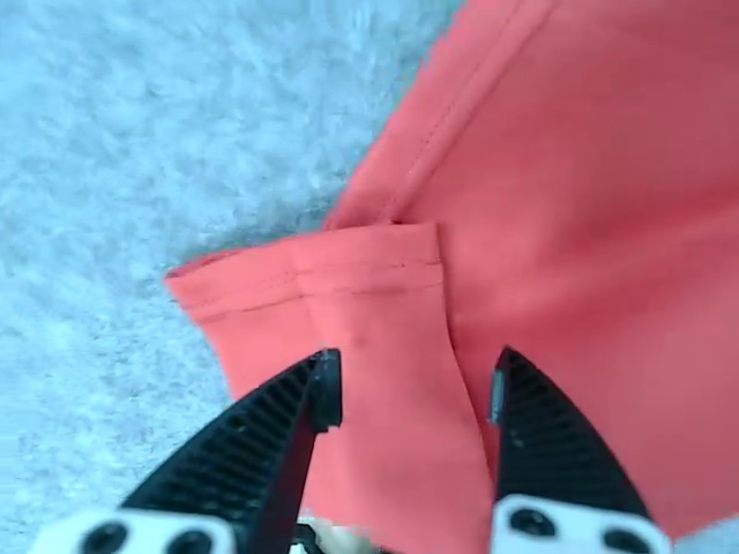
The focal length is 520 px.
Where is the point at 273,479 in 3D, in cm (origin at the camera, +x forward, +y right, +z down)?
(8.8, -1.4, 3.4)

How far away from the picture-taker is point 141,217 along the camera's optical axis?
14.8 centimetres

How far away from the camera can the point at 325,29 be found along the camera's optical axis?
121 mm

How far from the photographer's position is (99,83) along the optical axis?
5.09 inches

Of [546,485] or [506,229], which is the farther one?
[506,229]

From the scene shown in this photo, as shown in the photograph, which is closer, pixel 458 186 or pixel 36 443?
pixel 458 186

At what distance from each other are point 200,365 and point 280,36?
0.355 ft

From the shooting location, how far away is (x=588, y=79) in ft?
0.399

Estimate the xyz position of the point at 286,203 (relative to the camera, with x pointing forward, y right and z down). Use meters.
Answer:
(0.144, -0.019, -0.019)

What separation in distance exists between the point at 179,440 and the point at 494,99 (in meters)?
0.162

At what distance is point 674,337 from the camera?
5.71 inches

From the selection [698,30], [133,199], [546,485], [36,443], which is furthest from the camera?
[36,443]

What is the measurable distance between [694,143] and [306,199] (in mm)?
97

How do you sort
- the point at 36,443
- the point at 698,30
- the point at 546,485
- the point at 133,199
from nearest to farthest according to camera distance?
the point at 546,485, the point at 698,30, the point at 133,199, the point at 36,443

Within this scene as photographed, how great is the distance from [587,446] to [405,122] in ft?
0.269

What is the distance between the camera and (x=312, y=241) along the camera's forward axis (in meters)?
0.145

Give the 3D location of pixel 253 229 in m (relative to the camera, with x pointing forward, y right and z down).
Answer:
(0.149, -0.029, -0.012)

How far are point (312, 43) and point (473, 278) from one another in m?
0.073

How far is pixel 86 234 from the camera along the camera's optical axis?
151 millimetres

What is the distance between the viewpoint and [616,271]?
137 millimetres

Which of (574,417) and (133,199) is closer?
(574,417)

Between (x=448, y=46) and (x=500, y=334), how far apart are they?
3.07 inches

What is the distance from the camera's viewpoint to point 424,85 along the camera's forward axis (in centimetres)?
12.5
